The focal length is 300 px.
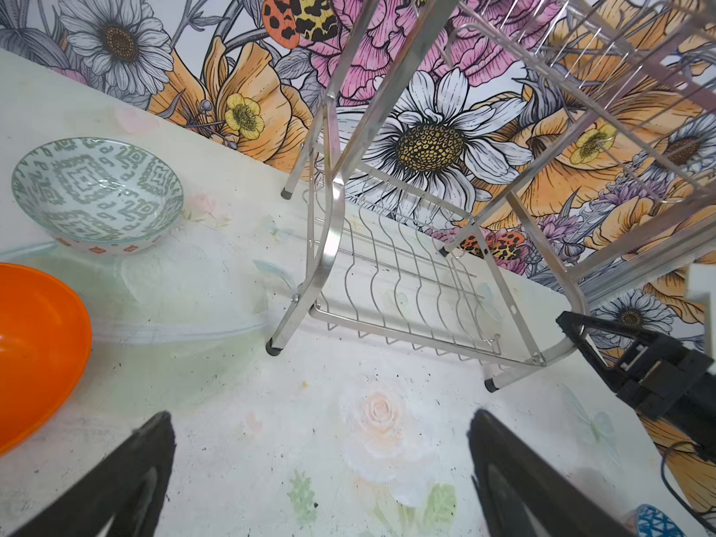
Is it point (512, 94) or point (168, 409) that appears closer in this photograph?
point (168, 409)

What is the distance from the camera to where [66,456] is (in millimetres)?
178

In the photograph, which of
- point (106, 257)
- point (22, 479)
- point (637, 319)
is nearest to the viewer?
point (22, 479)

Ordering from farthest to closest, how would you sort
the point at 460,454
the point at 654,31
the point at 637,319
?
the point at 637,319
the point at 654,31
the point at 460,454

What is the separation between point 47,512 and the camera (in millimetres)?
53

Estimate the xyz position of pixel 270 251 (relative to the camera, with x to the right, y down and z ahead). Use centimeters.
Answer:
(-11.1, -2.0, 36.4)

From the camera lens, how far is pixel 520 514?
8.6 cm

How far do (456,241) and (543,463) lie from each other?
524mm

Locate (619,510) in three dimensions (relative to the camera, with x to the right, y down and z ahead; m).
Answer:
(0.331, 0.291, 0.442)

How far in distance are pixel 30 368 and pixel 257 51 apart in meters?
0.389

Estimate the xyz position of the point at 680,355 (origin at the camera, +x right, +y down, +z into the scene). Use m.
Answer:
(0.279, 0.070, 0.303)

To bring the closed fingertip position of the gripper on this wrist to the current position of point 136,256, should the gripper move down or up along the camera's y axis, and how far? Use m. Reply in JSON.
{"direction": "up", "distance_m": 0.059}

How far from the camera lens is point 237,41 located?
0.360 metres

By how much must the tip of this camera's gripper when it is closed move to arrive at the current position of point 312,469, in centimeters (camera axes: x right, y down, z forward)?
(-2.8, 11.1, 16.3)

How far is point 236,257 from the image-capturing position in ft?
1.088

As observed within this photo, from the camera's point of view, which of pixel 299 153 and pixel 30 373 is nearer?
pixel 30 373

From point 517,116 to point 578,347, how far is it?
310mm

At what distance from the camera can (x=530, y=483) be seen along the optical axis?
0.077 metres

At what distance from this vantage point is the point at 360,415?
0.311 m

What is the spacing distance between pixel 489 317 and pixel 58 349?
0.553 meters

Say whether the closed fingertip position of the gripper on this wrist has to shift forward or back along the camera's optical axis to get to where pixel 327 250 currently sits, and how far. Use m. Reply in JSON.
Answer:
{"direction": "forward", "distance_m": 0.110}

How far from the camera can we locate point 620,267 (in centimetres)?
73.3

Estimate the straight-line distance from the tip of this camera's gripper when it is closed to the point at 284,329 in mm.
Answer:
178

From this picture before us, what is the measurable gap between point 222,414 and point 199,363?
45 mm

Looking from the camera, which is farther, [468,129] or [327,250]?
[468,129]

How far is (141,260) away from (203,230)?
75 millimetres

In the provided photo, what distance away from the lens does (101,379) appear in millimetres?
207
